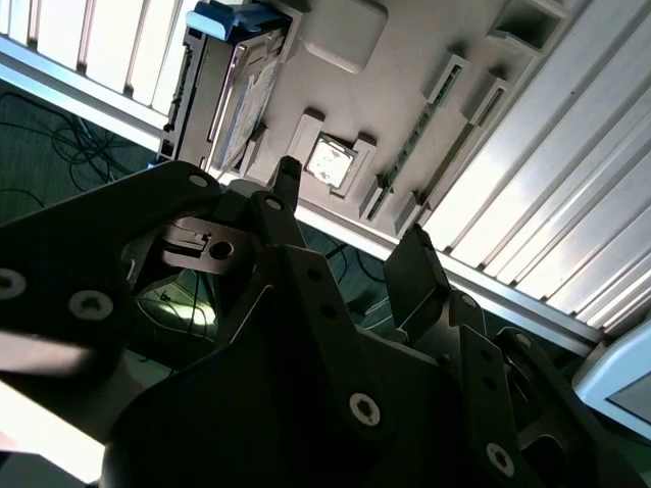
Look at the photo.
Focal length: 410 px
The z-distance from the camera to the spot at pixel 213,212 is 10.7 cm.
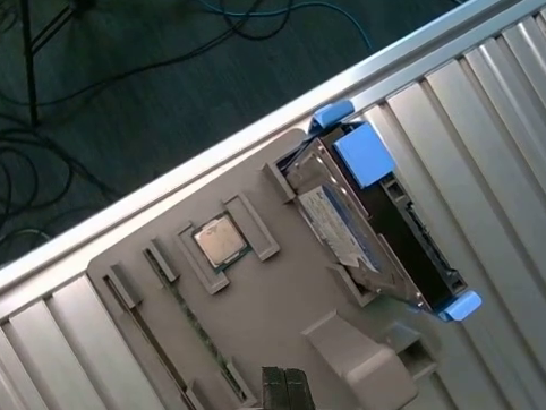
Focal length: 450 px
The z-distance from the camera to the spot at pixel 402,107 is 38.8 cm.
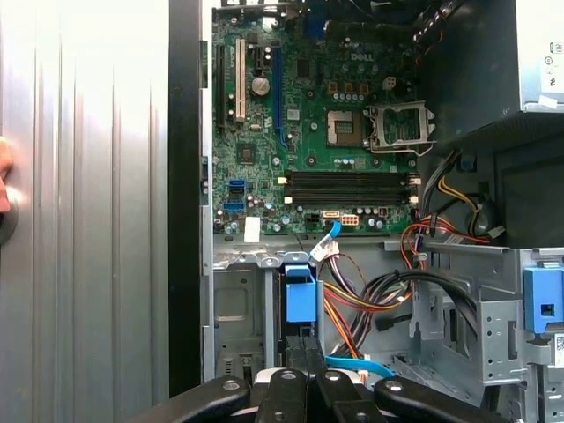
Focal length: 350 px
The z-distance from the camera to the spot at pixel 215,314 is 38.1 cm.
